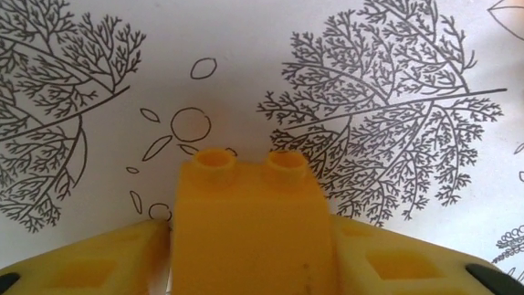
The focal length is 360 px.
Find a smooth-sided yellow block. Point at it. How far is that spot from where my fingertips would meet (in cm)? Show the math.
Where the fingertips would meet: pixel (241, 230), depth ≈ 9.4 cm
Smooth-sided yellow block: pixel (253, 255), depth ≈ 6.9 cm
Ahead = object depth − fingertip depth = 6.9 − 9.4 = -2.5 cm
Right of the fingertips ≈ 0.2 cm
Down from the fingertips ≈ -0.4 cm
Total distance = √(ahead² + right² + down²) = √((-2.5)² + 0.2² + (-0.4)²) = 2.5 cm
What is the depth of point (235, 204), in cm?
6.9
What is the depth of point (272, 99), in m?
0.08
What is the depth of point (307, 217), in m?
0.07
